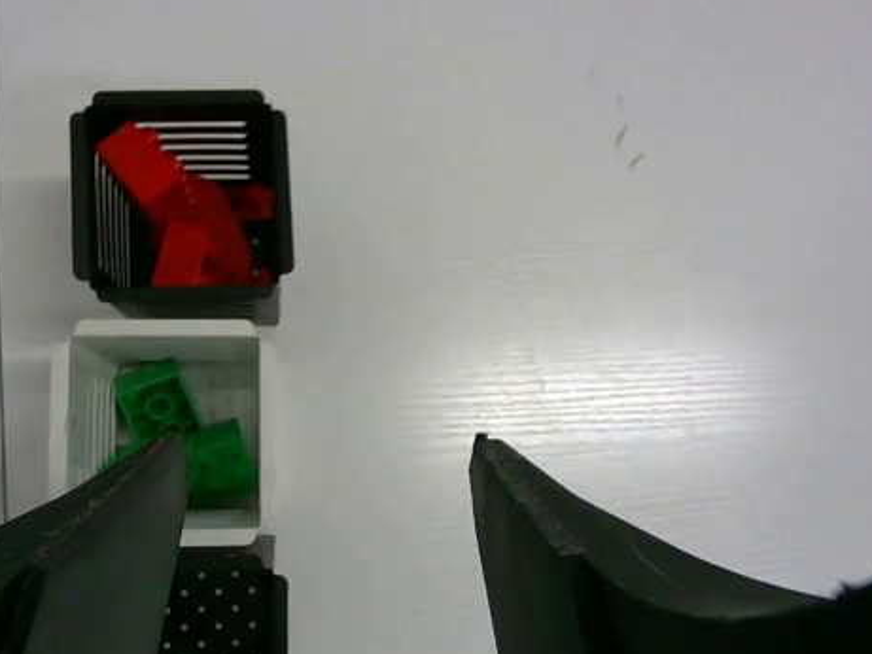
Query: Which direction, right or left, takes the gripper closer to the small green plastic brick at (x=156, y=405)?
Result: left
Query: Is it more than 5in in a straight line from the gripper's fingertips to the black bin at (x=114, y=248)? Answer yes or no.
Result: yes
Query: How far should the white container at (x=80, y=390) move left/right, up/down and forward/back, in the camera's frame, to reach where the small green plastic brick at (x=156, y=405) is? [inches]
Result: right by 0.5in, down by 0.4in, forward by 2.5in
